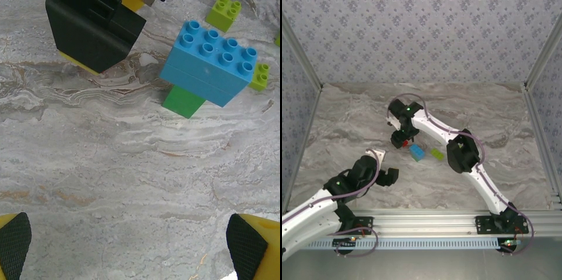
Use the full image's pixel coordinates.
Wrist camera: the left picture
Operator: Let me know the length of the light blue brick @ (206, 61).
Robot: 0.063 m
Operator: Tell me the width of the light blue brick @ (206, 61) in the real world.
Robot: 0.036 m
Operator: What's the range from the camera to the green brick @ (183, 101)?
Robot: 0.219 m
